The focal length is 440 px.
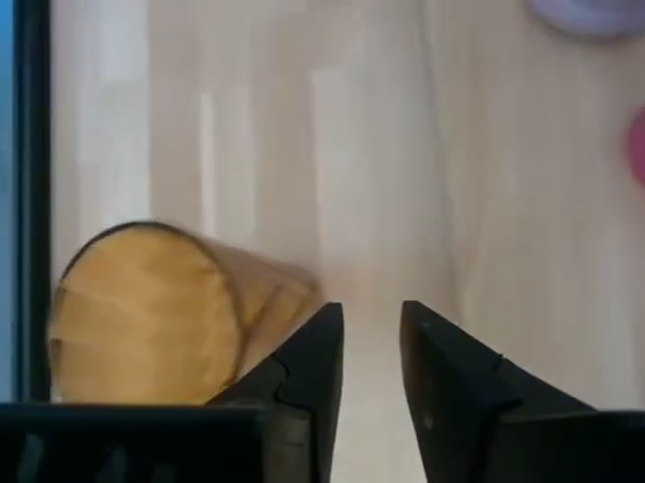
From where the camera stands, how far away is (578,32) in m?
0.262

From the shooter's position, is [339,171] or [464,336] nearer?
[464,336]

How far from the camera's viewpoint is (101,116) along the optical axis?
378 mm

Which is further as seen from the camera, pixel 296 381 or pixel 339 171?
pixel 339 171

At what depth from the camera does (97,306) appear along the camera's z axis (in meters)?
0.184

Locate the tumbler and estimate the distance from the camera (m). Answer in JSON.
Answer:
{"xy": [148, 319], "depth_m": 0.187}

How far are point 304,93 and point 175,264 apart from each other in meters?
0.194

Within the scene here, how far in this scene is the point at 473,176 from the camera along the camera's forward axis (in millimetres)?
291

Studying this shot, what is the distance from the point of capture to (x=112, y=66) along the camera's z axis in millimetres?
379

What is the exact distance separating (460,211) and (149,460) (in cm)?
28.2

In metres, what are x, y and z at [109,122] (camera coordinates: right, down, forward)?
(-0.182, -0.102, 0.376)

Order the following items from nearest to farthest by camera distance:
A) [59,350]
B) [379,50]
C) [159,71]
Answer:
[59,350] < [379,50] < [159,71]

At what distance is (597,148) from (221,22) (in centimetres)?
29.3

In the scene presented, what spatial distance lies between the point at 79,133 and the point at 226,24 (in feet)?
0.523

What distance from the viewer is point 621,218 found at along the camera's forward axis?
26.2 cm

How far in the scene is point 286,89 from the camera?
333mm

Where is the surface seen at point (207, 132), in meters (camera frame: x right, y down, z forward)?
(-0.091, -0.087, 0.349)

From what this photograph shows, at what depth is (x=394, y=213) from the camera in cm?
30.5
